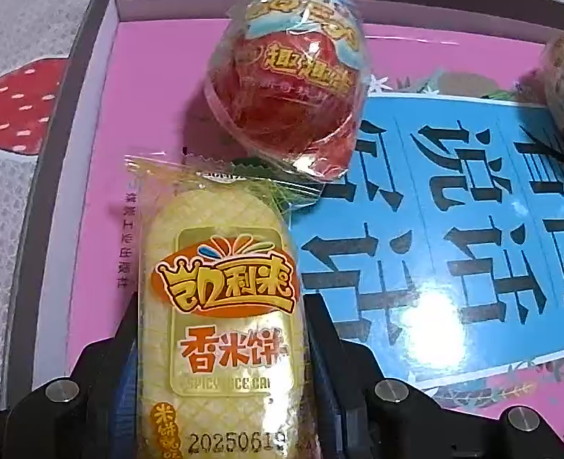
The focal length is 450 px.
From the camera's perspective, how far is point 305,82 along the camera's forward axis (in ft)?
0.41

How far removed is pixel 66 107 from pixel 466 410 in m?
0.16

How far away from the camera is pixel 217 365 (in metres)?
0.10

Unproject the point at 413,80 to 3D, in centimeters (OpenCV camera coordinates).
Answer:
(6.0, -6.4, 18.5)

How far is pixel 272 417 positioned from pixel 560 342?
0.11 metres

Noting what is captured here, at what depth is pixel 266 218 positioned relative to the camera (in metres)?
0.12

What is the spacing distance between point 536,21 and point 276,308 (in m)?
0.22

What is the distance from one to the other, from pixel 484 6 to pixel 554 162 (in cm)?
9.0

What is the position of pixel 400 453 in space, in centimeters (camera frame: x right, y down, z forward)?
(2.1, 3.9, 6.8)

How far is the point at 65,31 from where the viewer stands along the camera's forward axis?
0.587 ft

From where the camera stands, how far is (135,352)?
0.10 metres

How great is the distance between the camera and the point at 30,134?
0.504 feet

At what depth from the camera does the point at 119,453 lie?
0.07m

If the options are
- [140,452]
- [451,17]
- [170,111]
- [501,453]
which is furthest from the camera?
[451,17]

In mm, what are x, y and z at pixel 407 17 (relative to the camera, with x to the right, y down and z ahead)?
(65, -103, 199)

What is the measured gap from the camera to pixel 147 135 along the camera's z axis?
0.16 meters

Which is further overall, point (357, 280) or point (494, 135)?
point (494, 135)

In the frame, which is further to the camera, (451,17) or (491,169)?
(451,17)

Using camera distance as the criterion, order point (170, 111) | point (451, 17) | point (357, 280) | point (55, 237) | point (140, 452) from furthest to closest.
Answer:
point (451, 17) > point (170, 111) > point (357, 280) > point (55, 237) > point (140, 452)

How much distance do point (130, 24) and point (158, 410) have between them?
0.17 m

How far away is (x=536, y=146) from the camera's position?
0.18 meters

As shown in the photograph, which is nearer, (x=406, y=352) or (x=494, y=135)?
(x=406, y=352)

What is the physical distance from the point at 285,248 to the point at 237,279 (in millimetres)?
16
